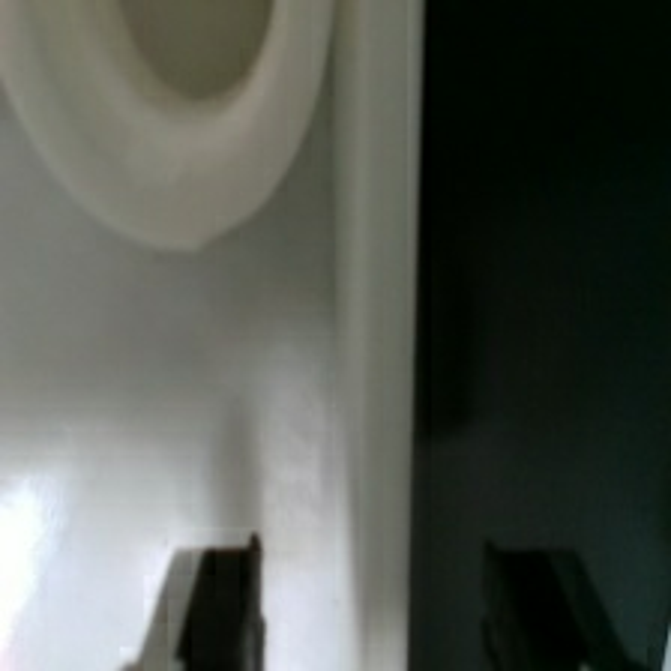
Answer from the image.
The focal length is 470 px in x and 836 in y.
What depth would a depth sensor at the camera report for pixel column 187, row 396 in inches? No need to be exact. Approximately 4 inches.
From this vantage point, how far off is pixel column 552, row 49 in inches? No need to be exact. That's 3 inches.
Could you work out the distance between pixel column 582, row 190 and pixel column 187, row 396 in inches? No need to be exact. It's about 3 inches.
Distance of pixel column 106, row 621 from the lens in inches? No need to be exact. 4 inches or so.
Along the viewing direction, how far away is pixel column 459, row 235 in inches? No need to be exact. I'd estimate 4 inches.
